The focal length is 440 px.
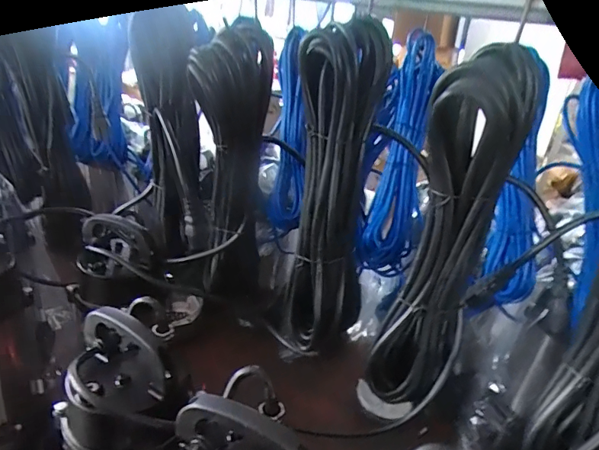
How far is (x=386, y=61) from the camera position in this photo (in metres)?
0.407

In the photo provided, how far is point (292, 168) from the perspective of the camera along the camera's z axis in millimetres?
843

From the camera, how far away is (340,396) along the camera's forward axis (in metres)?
0.935

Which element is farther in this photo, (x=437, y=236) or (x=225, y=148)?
(x=225, y=148)

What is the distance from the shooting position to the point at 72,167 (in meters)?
0.863

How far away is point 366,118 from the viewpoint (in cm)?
42.2

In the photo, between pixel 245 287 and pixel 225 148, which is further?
pixel 245 287

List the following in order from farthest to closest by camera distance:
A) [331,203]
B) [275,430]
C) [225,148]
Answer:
[225,148] > [331,203] > [275,430]

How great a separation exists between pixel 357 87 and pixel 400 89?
1.150 ft

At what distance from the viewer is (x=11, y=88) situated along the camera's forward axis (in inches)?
26.78

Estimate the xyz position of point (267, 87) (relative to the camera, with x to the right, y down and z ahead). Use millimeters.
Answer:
(-35, -152, 486)

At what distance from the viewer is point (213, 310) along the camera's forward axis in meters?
0.983

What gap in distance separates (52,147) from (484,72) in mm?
741

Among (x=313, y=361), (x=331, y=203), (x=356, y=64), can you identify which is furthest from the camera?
(x=313, y=361)

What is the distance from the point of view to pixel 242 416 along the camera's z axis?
0.320m

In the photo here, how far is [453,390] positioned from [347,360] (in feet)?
0.745

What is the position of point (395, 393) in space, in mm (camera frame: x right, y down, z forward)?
(102, 179, 466)

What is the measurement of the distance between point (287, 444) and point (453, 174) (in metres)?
0.256

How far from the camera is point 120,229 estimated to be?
0.627 metres

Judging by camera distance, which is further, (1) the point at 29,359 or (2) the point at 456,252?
(1) the point at 29,359

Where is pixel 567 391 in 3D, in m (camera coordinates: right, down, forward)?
(0.232, 0.144, 0.381)

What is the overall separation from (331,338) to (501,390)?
0.343 m

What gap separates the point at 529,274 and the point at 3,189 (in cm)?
84.1
